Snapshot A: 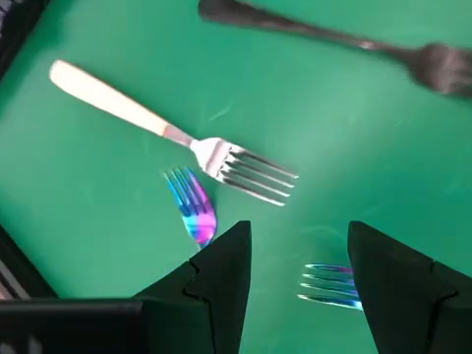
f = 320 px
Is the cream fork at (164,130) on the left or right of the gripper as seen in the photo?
left
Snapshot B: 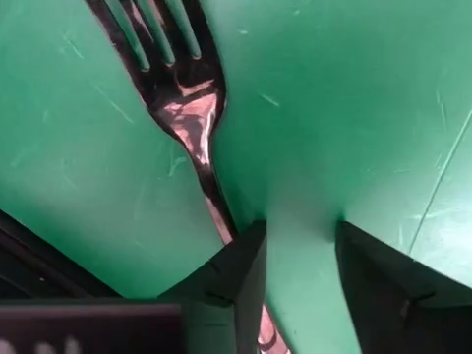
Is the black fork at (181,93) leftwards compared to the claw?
yes
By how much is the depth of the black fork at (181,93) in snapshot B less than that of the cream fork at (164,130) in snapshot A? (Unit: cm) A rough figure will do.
13
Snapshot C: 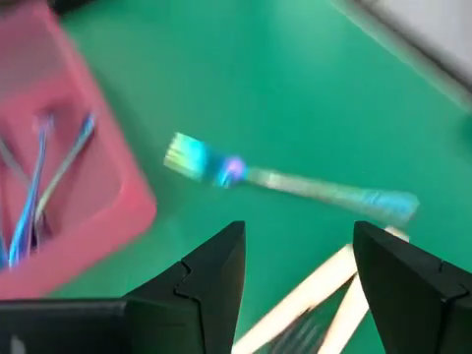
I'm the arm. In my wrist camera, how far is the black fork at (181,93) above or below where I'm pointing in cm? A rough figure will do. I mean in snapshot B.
up by 5
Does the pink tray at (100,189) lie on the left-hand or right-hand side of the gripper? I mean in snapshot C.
left
